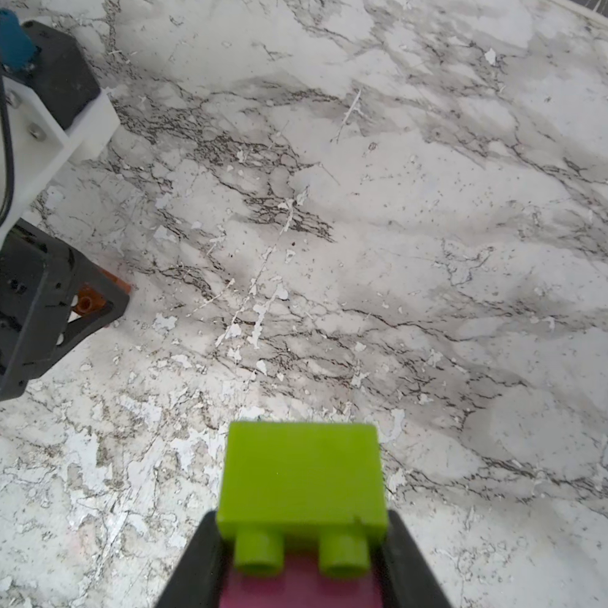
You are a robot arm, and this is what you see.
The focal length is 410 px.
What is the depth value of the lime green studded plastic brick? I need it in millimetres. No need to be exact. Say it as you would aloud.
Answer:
Eighty millimetres.
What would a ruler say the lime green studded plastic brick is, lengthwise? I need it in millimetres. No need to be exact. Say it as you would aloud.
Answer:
Thirty-one millimetres.
